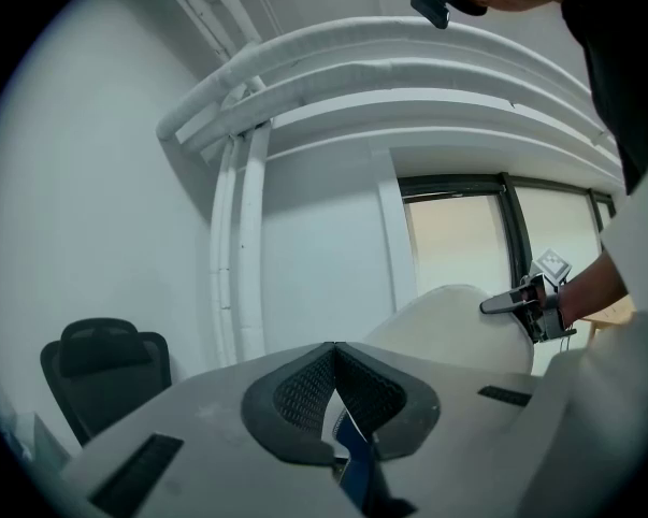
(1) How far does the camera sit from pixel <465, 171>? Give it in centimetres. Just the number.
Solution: 79.4
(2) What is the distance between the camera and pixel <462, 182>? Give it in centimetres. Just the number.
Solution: 81.4
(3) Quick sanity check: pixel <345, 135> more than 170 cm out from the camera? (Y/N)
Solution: N.
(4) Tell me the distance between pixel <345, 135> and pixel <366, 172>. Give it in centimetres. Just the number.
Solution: 28.8
